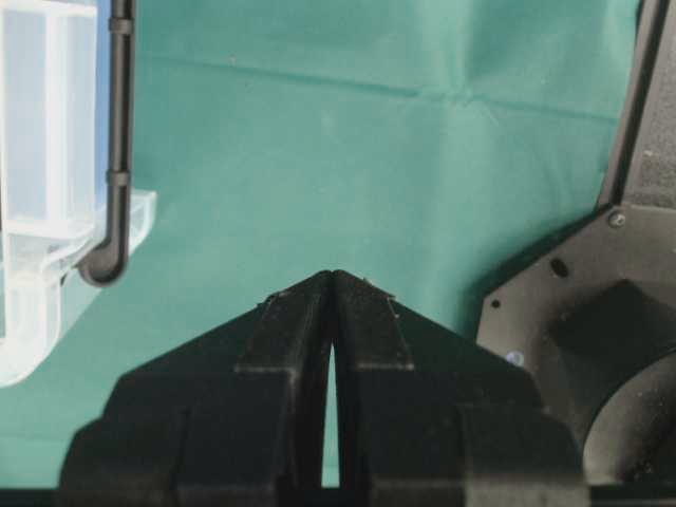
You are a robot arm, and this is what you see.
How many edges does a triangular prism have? A triangular prism has nine edges.
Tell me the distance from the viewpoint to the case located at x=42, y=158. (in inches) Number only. 8.5
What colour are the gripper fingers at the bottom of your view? Black
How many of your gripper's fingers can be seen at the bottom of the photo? Two gripper fingers can be seen.
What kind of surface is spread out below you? It is a green, slightly creased cloth or sheet.
